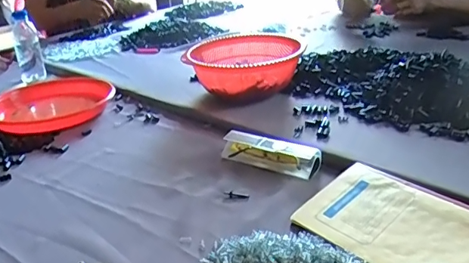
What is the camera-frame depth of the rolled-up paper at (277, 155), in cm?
72.1
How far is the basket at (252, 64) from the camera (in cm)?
96.7
